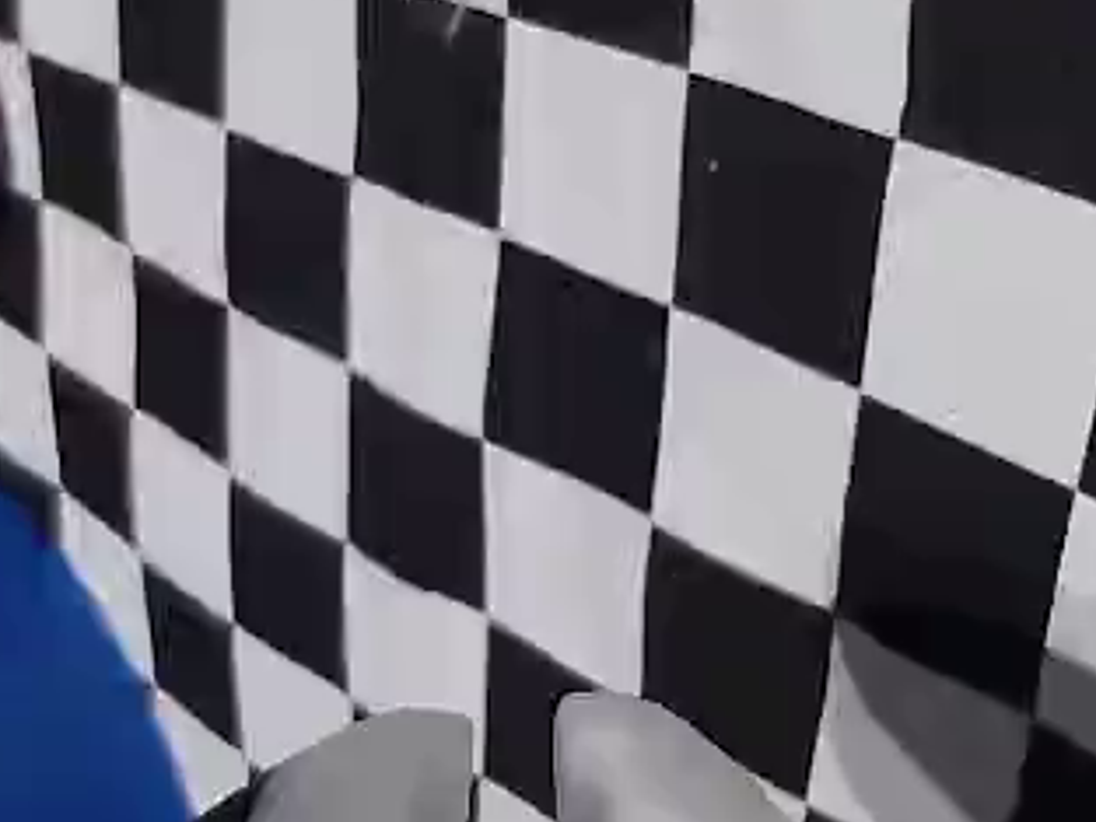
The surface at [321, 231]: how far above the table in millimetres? Approx. 0 mm
